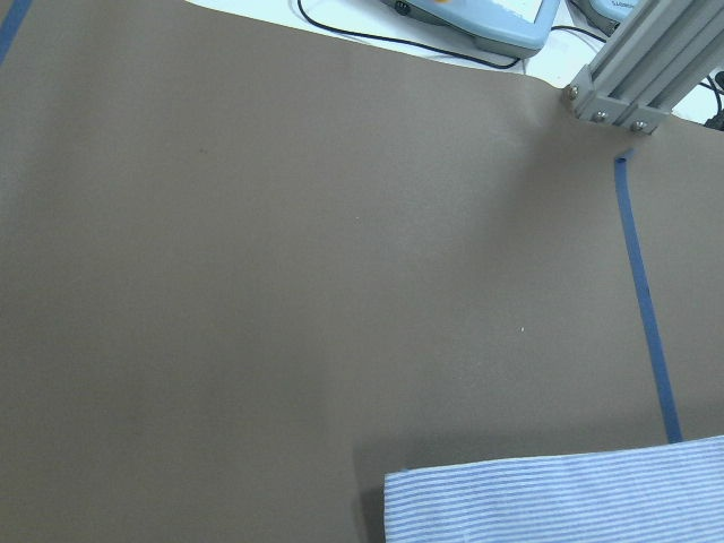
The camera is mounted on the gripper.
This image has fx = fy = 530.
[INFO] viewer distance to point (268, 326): 26.3 centimetres
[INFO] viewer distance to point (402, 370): 27.0 centimetres
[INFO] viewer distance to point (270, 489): 23.0 centimetres
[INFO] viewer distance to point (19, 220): 25.6 centimetres
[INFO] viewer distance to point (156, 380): 23.9 centimetres
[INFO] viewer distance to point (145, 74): 31.2 centimetres
